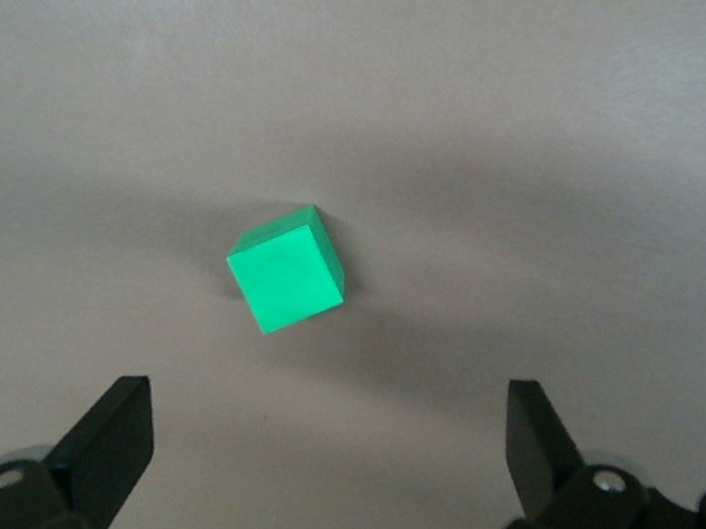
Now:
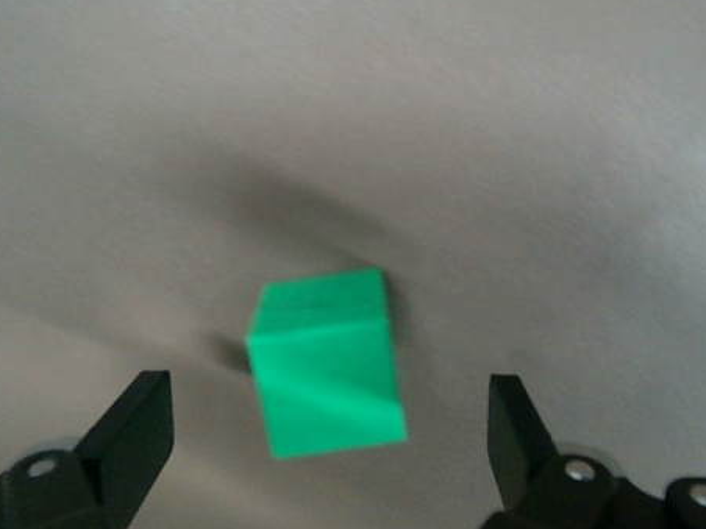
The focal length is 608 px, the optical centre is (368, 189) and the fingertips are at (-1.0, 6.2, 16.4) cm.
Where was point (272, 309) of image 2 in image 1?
[243, 242]
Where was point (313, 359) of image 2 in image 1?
[270, 260]
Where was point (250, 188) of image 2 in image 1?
[211, 174]
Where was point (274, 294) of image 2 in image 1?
[245, 235]
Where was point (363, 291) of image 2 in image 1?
[300, 216]
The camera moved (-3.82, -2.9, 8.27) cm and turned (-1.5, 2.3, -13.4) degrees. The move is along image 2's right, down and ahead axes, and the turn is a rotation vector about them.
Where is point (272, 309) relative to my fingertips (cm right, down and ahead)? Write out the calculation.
In image 1: (243, 242)
Lens distortion: small
Corrected for the turn = (243, 242) rotated by (1.5, -2.3, 13.4) degrees = (211, 193)
Parallax in y = 193 - 309 = -116 px
Pixels from centre = 193 - 189 = 4 px
Depth = (focal length * move down - pixels from centre * move ahead) / parallax = (608 * (-2.9) - 4 * 8.27) / (-116) = (-1763.2 - 33.08) / (-116) = -1796.28 / (-116) = 15.5 cm
Right of the camera = (x - centre x) * depth / focal length = (272 - 368) * 15.5 / 608 = -2.4 cm
Down from the camera = (y - centre y) * depth / focal length = (309 - 189) * 15.5 / 608 = 3.1 cm
Offset = (right, down, depth) - fingertips = (-2.4, 3.1, 15.5) - (-1.0, 6.2, 16.4) = (-1.4, -3.1, -0.9) cm
Between the fingers? no
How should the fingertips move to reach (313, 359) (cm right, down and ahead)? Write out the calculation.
In image 1: (270, 260)
Lens distortion: small
Corrected for the turn = (270, 260) rotated by (1.5, -2.3, 13.4) degrees = (233, 217)
Parallax in y = 217 - 359 = -142 px
Pixels from centre = 217 - 189 = 28 px
Depth = (focal length * move down - pixels from centre * move ahead) / parallax = (608 * (-2.9) - 28 * 8.27) / (-142) = (-1763.2 - 231.56) / (-142) = -1994.76 / (-142) = 14.0 cm
Right of the camera = (x - centre x) * depth / focal length = (313 - 368) * 14.0 / 608 = -1.3 cm
Down from the camera = (y - centre y) * depth / focal length = (359 - 189) * 14.0 / 608 = 3.9 cm
Offset = (right, down, depth) - fingertips = (-1.3, 3.9, 14.0) - (-1.0, 6.2, 16.4) = (-0.3, -2.3, -2.4) cm
Between the fingers? no
